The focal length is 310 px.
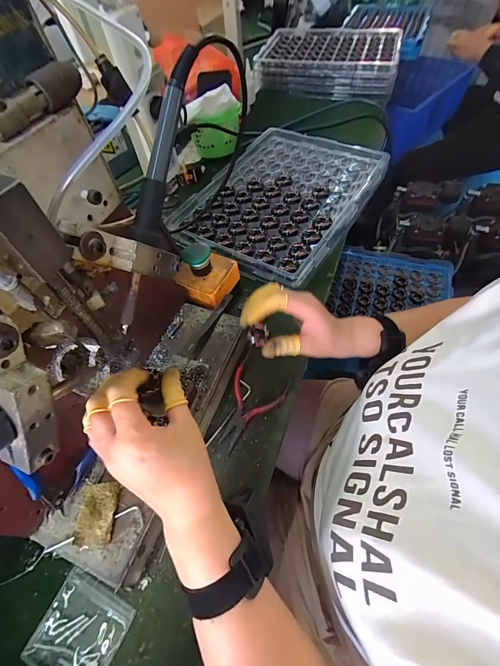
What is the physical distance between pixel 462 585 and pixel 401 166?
1.311 metres

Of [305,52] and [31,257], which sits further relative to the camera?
[305,52]

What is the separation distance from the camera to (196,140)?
675mm

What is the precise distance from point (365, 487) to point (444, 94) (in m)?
1.426

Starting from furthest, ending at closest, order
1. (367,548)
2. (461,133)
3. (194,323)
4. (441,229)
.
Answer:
(461,133)
(441,229)
(194,323)
(367,548)

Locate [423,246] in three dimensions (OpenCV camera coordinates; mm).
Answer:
(473, -237, 855)

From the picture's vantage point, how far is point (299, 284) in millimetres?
460

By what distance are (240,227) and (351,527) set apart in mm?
447

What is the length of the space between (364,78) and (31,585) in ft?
3.670

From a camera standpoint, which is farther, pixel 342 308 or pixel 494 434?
pixel 342 308

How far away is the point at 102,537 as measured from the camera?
0.933 ft

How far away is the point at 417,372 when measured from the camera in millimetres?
297

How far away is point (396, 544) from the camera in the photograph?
21.5 centimetres

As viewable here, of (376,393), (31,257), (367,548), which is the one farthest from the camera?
(376,393)

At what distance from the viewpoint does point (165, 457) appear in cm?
23.6

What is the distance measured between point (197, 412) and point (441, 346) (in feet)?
0.851

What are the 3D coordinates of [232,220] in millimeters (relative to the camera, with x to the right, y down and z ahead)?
(-30, -196, 542)

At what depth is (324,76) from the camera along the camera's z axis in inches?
31.86

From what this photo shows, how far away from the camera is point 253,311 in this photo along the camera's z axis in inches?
14.03

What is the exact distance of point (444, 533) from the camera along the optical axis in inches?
7.80

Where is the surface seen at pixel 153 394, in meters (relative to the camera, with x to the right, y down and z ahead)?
(-0.086, 0.055, 0.279)

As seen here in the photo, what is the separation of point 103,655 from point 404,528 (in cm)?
29.0

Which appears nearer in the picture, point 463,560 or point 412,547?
point 463,560
